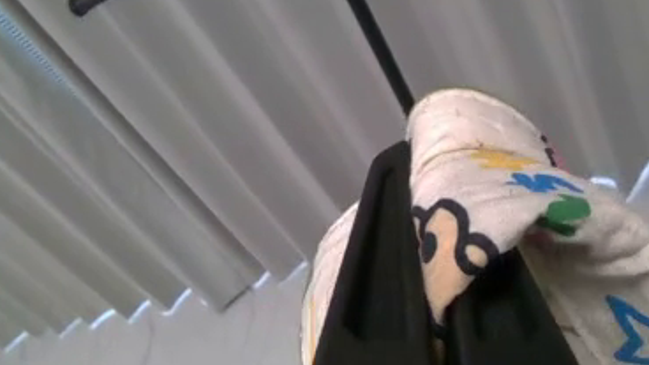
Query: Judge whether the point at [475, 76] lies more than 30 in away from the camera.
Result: Yes.
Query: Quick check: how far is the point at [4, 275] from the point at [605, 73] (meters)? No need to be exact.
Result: About 2.14 m.
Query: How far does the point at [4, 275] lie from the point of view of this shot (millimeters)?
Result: 2202 mm or so.
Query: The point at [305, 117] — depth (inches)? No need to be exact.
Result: Roughly 62 in from the viewpoint.
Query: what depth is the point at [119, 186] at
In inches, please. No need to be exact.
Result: Close to 70 in.
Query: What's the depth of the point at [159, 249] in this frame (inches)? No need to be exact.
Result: It's 74 in away.
